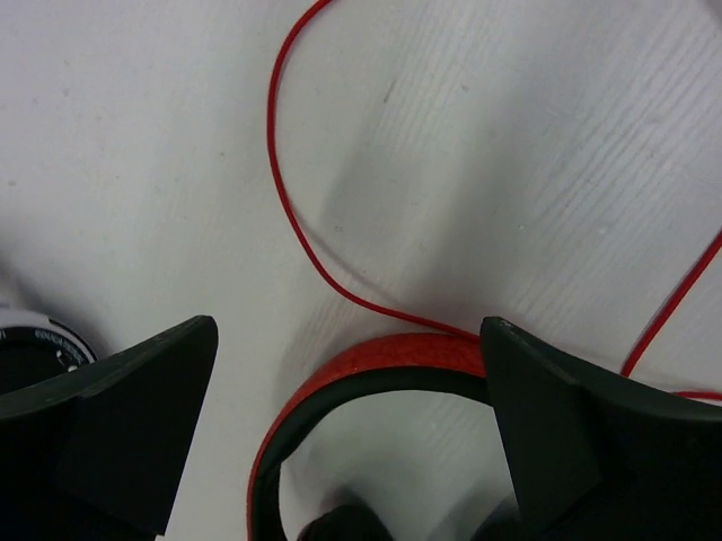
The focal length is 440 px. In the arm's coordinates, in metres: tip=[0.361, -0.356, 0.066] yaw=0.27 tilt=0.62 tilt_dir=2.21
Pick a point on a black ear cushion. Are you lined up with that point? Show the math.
Black ear cushion: pixel (350, 523)
Going straight down, the gripper lands at: (381, 276)
Offset right in the picture: about -0.011 m
Offset up in the picture: about -0.126 m
Picture right, in the arm's axes = (cos(yaw), sin(yaw)) = (cos(0.27), sin(0.27)) = (0.964, 0.267)
Picture up, in the arm's axes = (-sin(yaw), cos(yaw)) = (-0.267, 0.964)
Move = offset right * picture right + offset up * picture up = -0.011 * (0.964, 0.267) + (-0.126) * (-0.267, 0.964) = (0.023, -0.124) m
New position = tip + move = (0.361, -0.356) + (0.023, -0.124) = (0.384, -0.480) m
Distance to move = sqrt(0.023^2 + (-0.124)^2) = 0.126 m
Lined up (within 0.02 m)? 0.126 >= 0.02, so no
